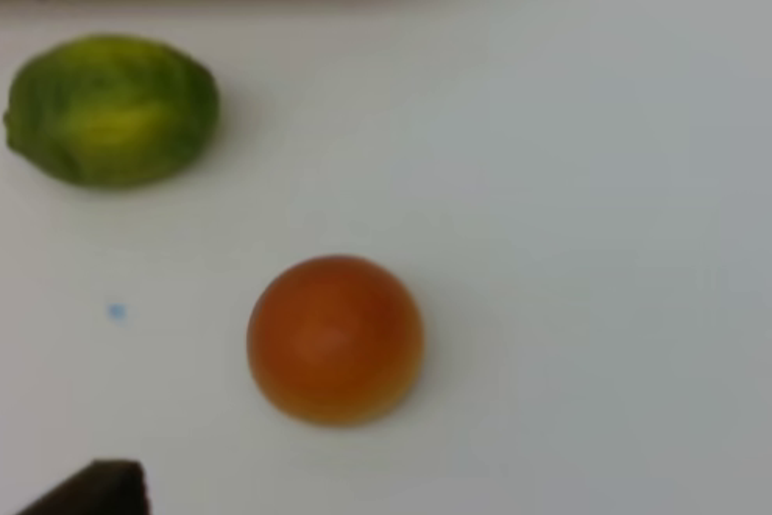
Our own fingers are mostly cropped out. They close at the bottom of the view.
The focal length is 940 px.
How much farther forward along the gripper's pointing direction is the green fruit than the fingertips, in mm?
268
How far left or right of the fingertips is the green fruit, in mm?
left 152
